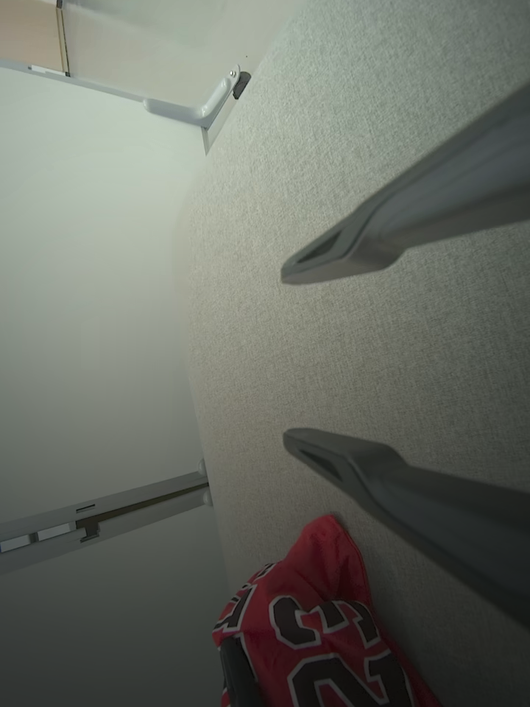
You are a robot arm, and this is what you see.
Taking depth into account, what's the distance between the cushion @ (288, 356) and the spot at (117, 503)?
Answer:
61.7 centimeters
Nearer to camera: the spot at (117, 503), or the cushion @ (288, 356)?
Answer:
the cushion @ (288, 356)
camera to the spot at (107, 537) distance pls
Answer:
70.9 centimeters
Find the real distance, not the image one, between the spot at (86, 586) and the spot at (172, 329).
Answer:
56.3 centimeters
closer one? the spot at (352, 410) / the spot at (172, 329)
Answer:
the spot at (352, 410)
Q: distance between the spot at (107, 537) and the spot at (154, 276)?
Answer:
58.9 centimeters
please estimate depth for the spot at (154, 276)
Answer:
89.7 centimeters
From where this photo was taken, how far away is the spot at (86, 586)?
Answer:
66.7 centimeters
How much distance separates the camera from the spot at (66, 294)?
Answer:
78.1 centimeters
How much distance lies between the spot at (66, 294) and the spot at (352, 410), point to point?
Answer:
73.8 centimeters
